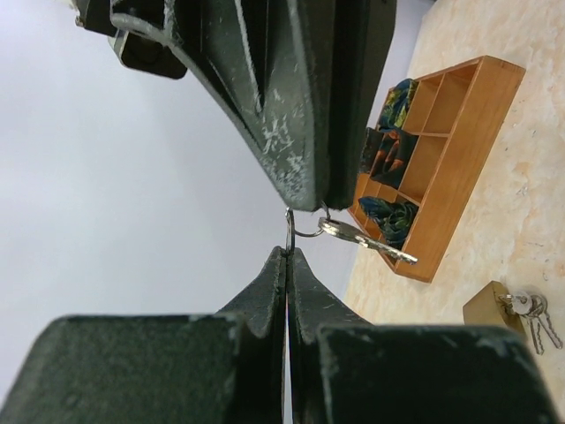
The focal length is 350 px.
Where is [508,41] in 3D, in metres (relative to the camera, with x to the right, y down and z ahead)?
(0.267, -0.206, 0.410)

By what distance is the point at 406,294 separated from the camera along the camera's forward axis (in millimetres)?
472

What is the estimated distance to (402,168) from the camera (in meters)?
0.48

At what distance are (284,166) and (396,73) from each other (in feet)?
2.53

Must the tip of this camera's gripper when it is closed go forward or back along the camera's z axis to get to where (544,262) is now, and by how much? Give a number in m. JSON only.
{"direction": "forward", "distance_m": 0.120}

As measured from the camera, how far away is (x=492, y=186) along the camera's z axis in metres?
0.36

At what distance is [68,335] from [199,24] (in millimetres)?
119

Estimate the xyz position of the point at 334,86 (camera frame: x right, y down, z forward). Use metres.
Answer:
(0.014, -0.037, 0.100)

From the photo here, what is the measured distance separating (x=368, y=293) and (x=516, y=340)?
1.970ft

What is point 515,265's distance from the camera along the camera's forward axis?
29.8 centimetres

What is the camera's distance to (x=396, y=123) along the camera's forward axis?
553 mm

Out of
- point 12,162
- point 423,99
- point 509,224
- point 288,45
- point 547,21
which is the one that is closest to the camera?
point 288,45

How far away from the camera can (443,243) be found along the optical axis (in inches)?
16.05

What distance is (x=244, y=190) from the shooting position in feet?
2.39

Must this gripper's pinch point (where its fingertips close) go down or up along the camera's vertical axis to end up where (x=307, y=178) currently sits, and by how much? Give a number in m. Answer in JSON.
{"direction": "up", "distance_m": 0.028}

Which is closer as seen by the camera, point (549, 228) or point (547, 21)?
point (549, 228)

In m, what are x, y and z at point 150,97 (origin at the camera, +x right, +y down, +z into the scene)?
(-0.281, -0.237, 0.706)

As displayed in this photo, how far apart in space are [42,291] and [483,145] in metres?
0.80

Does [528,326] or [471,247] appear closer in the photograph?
[528,326]

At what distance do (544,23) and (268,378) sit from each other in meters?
0.47

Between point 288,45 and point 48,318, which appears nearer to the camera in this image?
point 288,45

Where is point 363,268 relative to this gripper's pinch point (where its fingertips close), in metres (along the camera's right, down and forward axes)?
(0.147, 0.089, 0.521)

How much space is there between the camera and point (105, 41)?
69.5cm

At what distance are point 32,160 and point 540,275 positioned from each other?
0.82 meters

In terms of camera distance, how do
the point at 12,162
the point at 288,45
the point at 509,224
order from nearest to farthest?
the point at 288,45 < the point at 509,224 < the point at 12,162

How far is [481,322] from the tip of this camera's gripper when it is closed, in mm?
232

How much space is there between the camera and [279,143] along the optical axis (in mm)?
100
